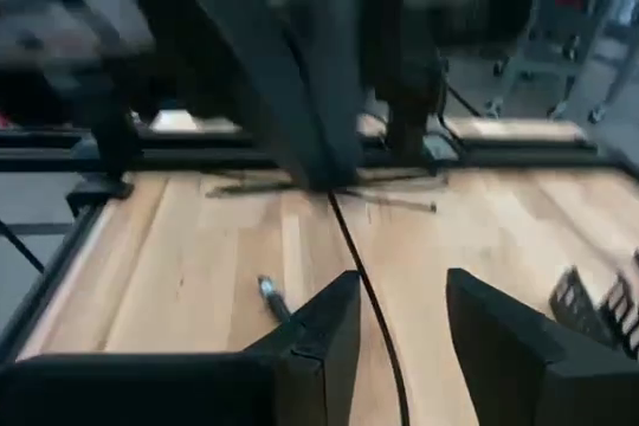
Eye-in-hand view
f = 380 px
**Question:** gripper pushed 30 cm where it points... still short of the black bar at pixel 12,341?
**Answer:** No.

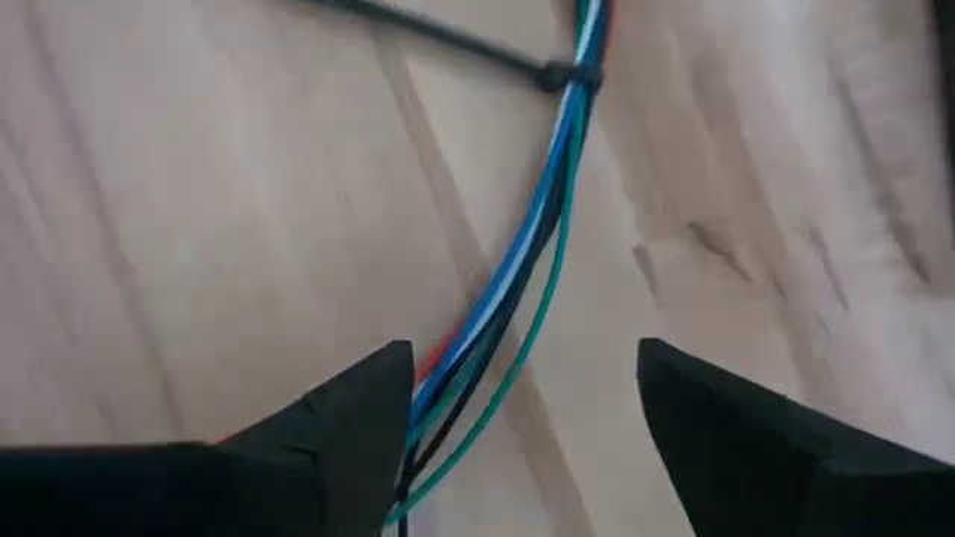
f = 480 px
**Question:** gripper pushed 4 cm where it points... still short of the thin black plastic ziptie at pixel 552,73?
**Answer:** Yes.

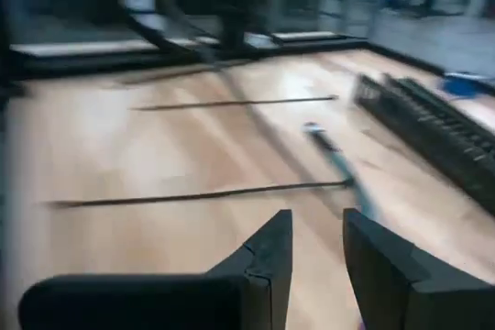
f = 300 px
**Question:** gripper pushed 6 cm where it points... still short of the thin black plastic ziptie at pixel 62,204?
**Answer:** Yes.

